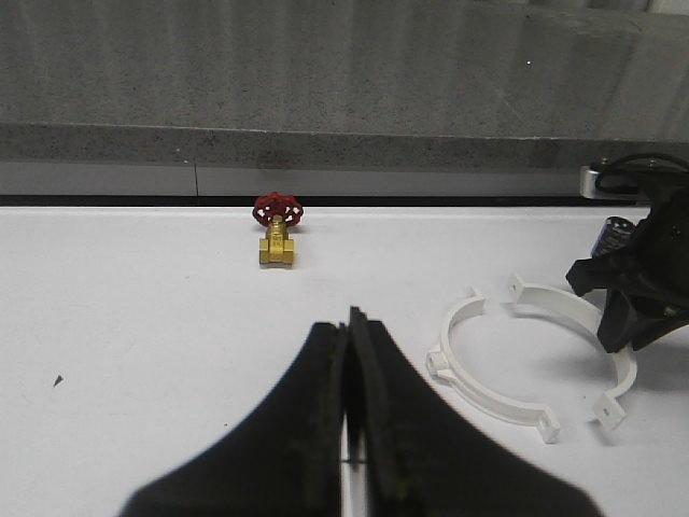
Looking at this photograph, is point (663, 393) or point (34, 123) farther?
point (34, 123)

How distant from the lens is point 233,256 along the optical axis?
0.522 metres

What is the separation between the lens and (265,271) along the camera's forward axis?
0.509 metres

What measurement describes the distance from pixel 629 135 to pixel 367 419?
1.978ft

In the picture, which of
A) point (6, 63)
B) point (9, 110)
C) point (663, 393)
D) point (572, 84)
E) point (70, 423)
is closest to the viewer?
point (70, 423)

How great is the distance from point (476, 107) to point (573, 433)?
36.7cm

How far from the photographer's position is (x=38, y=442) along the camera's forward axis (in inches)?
14.04

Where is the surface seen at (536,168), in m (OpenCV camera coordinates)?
(0.223, -0.077, 0.619)

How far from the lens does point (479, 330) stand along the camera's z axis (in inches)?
18.67

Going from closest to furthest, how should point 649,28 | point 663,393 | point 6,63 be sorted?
point 663,393, point 6,63, point 649,28

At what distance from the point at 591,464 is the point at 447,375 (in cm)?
11.5

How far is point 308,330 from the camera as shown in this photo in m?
0.456

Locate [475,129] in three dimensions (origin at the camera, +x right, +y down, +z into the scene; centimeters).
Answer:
(13.9, -11.2, 56.7)

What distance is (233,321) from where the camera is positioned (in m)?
0.455

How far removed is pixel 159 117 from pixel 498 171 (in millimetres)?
368

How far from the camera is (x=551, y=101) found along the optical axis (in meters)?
0.641

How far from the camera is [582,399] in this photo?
421 mm

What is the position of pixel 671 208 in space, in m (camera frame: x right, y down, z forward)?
(0.208, -0.017, 0.340)

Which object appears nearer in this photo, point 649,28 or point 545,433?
point 545,433

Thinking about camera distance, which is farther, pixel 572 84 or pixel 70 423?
pixel 572 84

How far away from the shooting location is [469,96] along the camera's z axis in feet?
2.093

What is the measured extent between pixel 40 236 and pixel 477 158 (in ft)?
1.487

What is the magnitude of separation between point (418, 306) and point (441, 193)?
180 millimetres
